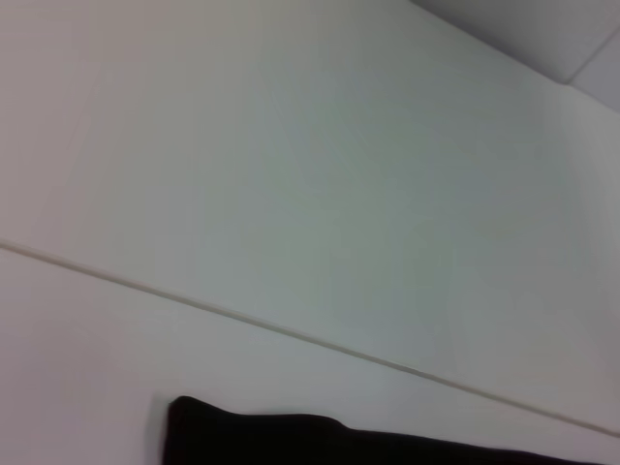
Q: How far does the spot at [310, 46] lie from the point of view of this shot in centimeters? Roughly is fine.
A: roughly 55 cm
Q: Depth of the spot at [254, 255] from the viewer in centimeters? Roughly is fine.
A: roughly 35 cm
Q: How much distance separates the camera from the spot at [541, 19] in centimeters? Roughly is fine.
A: roughly 77 cm
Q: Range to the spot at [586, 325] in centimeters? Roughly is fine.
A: roughly 47 cm
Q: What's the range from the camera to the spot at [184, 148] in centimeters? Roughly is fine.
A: roughly 38 cm
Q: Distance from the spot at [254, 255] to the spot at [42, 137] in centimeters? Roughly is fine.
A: roughly 13 cm
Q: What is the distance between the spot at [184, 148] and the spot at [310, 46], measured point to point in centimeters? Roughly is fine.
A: roughly 22 cm
